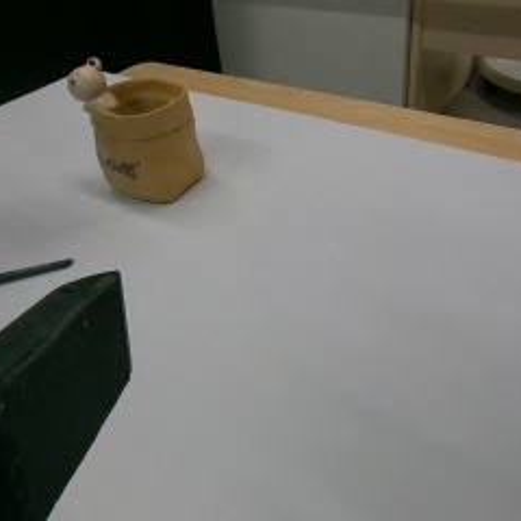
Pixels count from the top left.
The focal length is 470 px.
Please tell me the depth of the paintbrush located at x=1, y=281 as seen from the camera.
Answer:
0.321 metres.
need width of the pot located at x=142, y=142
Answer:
0.076 metres.
